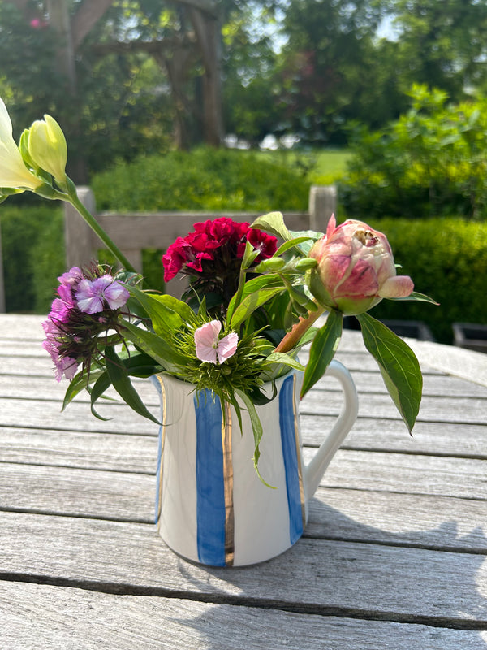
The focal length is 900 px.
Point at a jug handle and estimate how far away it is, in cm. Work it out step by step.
Pixel: (337, 430)
Edge pixels: (309, 498), (348, 371)
Span in pixels = sqrt((348 - 309)**2 + (498 - 371)**2) = 133 px
True span ~ 8.4 cm
Distance from the camera = focal length * true span / span in pixels = 900 * 8.4 / 133 = 56.8 cm
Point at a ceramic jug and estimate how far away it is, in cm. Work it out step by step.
Pixel: (228, 474)
Edge pixels: (165, 539), (348, 372)
Span in pixels = sqrt((348 - 165)**2 + (539 - 372)**2) = 248 px
True span ~ 14.9 cm
Distance from the camera = focal length * true span / span in pixels = 900 * 14.9 / 248 = 54.1 cm
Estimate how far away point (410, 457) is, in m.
0.677
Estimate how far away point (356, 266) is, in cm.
44.5
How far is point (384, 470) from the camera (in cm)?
66.1
